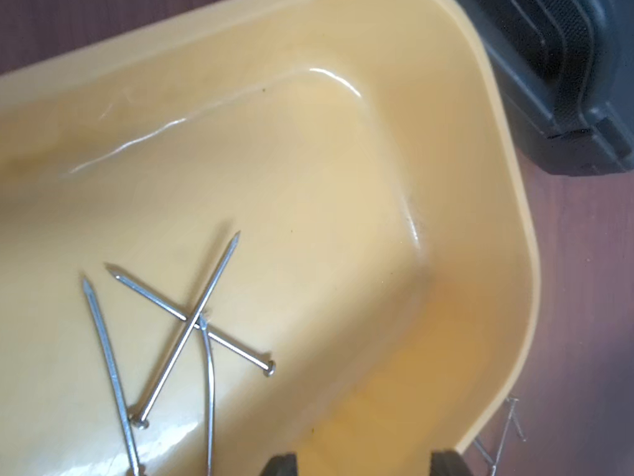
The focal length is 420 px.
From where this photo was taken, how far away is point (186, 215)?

The depth is 0.167 m.

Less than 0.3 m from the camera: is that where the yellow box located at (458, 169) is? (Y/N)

Y

